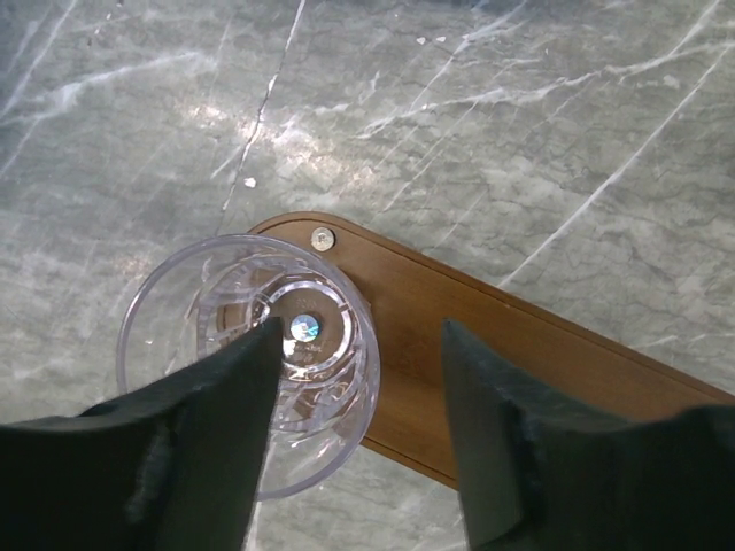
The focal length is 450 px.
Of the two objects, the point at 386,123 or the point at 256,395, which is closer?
the point at 256,395

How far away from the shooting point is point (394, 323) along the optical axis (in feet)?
0.74

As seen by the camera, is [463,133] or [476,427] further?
[463,133]

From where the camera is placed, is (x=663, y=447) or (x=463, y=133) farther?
(x=463, y=133)

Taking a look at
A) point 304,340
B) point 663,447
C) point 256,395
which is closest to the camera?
point 663,447

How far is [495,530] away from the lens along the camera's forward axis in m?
0.08

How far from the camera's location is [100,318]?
0.27 meters

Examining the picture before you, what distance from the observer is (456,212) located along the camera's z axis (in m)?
0.25

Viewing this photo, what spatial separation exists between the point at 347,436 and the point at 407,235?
0.13m

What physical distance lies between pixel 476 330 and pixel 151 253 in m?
0.19

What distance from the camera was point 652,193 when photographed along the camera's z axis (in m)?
0.24

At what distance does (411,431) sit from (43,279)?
236 millimetres

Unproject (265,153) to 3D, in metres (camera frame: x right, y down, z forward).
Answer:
(-0.062, -0.067, 0.254)

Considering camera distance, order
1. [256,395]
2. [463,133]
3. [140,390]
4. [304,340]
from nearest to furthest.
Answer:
1. [140,390]
2. [256,395]
3. [304,340]
4. [463,133]

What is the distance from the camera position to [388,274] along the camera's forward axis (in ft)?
0.74

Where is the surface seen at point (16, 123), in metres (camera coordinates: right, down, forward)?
(-0.214, -0.089, 0.266)

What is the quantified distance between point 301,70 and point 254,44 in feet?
0.10

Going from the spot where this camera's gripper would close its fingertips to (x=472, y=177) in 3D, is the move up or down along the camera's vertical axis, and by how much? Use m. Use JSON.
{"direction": "up", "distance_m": 0.070}

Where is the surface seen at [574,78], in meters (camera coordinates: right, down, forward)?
(0.105, -0.103, 0.237)

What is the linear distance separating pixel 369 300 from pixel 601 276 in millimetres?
126

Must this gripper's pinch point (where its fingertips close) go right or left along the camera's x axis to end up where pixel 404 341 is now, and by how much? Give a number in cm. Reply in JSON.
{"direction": "right", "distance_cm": 2.0}

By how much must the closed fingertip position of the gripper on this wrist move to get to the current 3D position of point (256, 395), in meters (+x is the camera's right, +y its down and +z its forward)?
(-0.025, 0.013, -0.034)

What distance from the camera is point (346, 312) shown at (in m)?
0.22

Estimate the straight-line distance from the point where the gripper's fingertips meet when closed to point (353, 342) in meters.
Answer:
0.08

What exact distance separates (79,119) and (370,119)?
0.564 ft

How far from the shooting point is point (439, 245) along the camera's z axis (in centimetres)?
24.8

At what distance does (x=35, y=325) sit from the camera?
0.27 m
